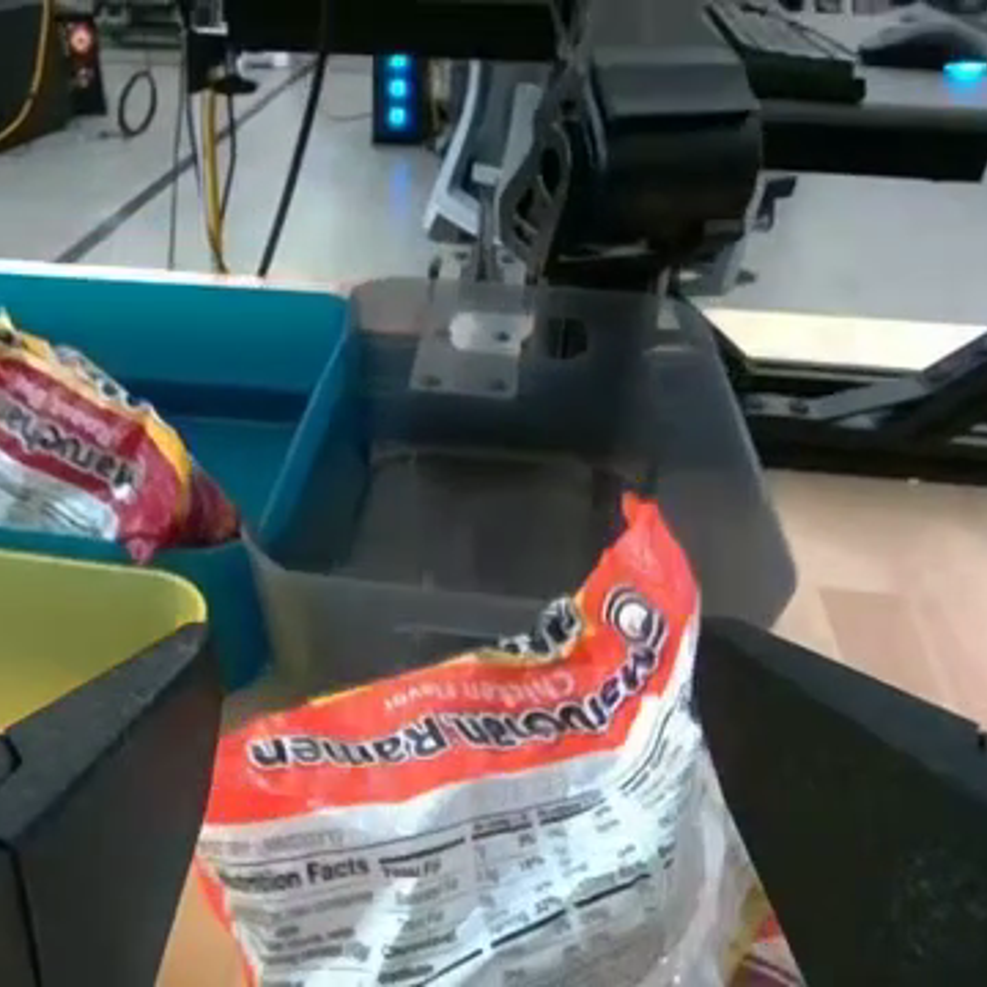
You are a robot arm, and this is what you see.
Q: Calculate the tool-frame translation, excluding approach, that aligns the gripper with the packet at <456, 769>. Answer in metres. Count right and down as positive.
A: (0.003, 0.042)
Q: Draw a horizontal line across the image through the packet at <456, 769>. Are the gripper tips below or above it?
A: above
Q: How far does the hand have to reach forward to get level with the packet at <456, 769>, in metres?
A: 0.035
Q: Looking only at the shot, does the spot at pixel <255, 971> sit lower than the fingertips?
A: yes
